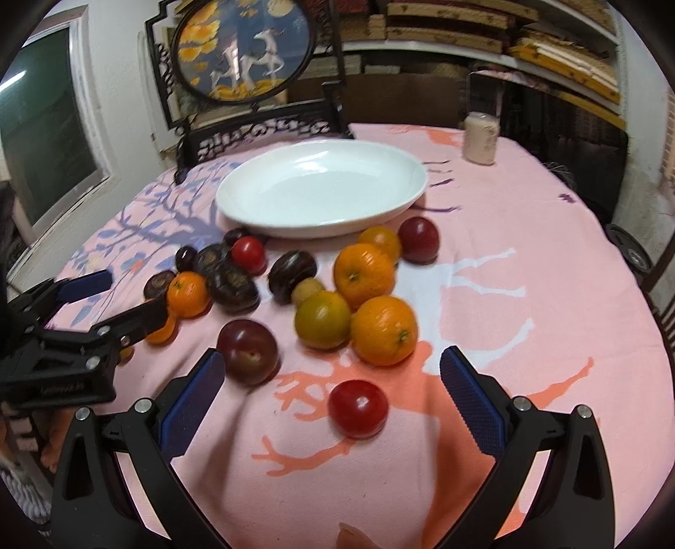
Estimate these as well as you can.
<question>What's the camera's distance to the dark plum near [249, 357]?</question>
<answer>0.134 m</answer>
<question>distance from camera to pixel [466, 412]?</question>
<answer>0.079 m</answer>
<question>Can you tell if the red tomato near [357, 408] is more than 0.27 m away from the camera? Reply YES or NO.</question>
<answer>NO</answer>
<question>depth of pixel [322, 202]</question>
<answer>0.288 m</answer>
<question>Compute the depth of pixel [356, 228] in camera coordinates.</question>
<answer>0.217 m</answer>
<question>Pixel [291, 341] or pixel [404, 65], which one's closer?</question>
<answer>pixel [291, 341]</answer>
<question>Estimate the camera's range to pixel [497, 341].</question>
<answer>0.147 m</answer>
